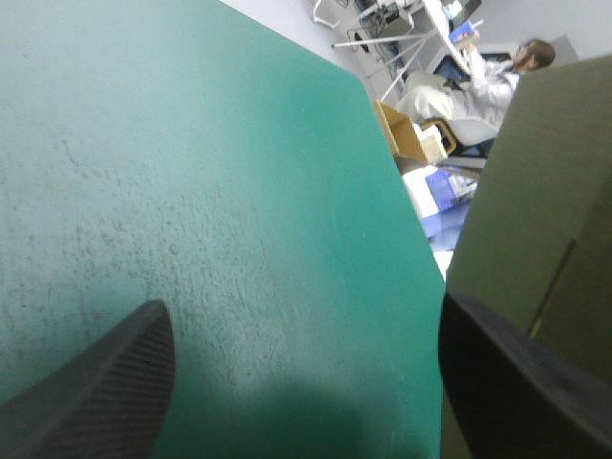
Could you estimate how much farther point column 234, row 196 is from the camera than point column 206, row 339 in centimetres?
10.9

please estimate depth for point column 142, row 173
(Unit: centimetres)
41.1

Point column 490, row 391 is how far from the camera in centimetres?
9.4

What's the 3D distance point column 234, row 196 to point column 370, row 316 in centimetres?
23.3

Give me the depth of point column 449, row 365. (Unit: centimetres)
11.5

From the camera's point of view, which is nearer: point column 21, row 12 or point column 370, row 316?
point column 21, row 12

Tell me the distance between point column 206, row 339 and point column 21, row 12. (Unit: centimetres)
30.4

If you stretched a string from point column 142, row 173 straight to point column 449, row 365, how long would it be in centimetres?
35.3

